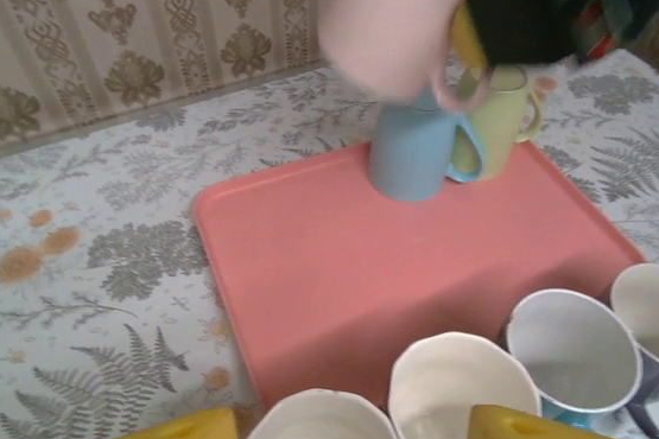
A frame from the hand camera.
Q1. fingertips to the blue mug seen at column 409, row 151, forward component along the approach axis only?
A1. 0.352 meters.

Q2. fingertips to the pink mug seen at column 390, row 32, forward component along the approach axis only?
A2. 0.210 meters.

Q3. fingertips to the yellow-green mug seen at column 504, row 115, forward component along the approach axis only?
A3. 0.387 meters.

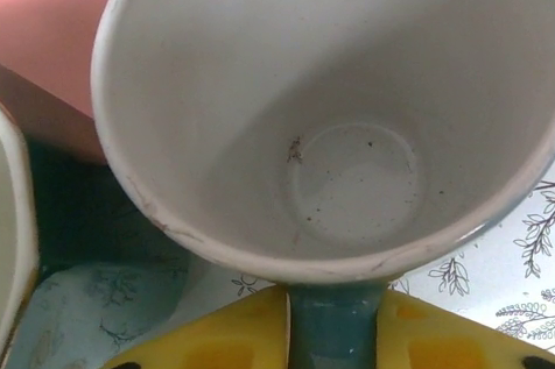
Q4. fingertips to the mug seen at column 342, row 97, forward component along the approach axis only?
A4. 0.071 meters.

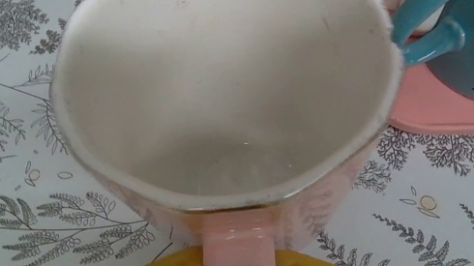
Q5. fingertips to the tray seen at column 464, row 112, forward component along the approach axis only?
A5. 0.119 meters.

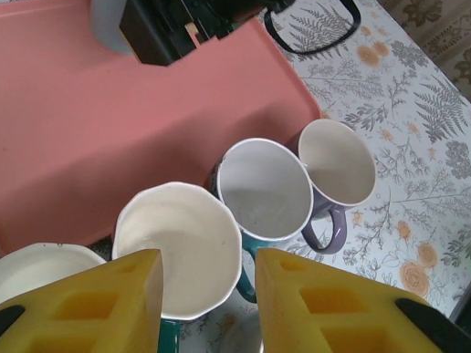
Q6. fingertips to the white upright mug seen at column 177, row 248, forward component along the approach axis only?
A6. 0.135 meters.

